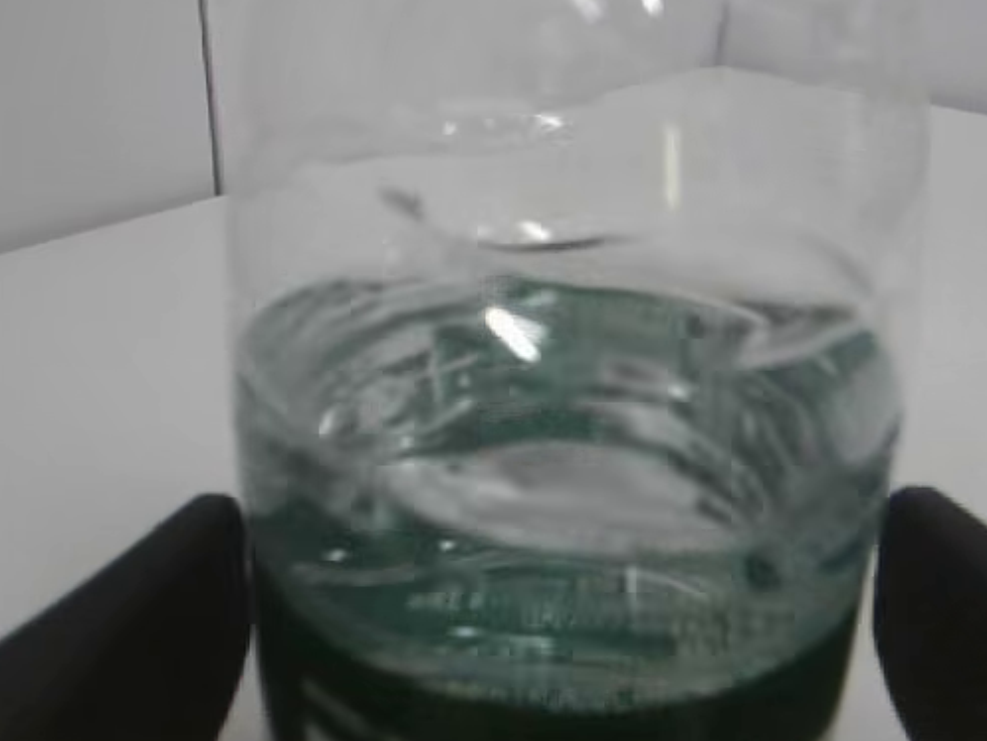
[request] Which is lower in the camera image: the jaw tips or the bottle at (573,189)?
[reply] the jaw tips
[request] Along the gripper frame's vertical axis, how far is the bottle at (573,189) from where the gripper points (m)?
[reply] down 0.041 metres
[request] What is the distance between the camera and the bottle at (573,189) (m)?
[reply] 0.423 metres
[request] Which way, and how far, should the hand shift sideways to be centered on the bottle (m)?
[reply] right 0.009 metres
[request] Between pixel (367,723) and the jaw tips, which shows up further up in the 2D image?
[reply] the jaw tips
